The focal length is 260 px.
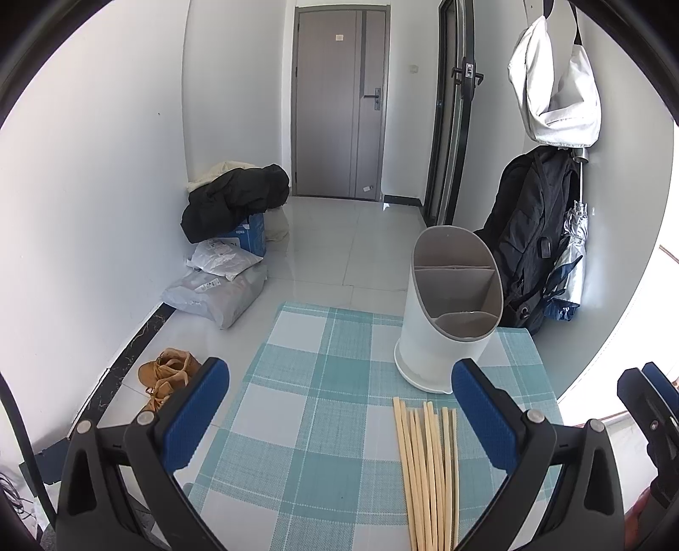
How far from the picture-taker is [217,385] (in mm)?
92

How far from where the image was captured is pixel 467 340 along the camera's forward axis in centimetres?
23.6

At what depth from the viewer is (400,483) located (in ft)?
0.67

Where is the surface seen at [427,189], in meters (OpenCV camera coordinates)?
(0.745, -0.848, 2.019)

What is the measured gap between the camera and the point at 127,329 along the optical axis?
736mm

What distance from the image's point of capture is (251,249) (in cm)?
122.1

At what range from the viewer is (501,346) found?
1.178ft

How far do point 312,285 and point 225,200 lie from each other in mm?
550

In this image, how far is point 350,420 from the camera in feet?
0.88

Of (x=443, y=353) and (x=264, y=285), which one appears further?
(x=264, y=285)

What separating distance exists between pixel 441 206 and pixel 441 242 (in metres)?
1.25

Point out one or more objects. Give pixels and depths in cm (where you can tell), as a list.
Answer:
- black backpack (535, 237): 36.5 cm
- dark jacket (236, 199): 96.5 cm
- teal checked tablecloth (323, 407): 28.2 cm
- white utensil holder (448, 310)

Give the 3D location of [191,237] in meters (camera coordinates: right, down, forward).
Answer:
(-0.607, -0.213, 0.935)

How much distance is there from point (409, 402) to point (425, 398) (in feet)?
0.07

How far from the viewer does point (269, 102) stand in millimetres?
1651

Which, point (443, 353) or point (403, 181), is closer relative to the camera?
point (443, 353)

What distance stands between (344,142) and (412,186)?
752 mm

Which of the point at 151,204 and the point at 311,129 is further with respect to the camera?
the point at 311,129
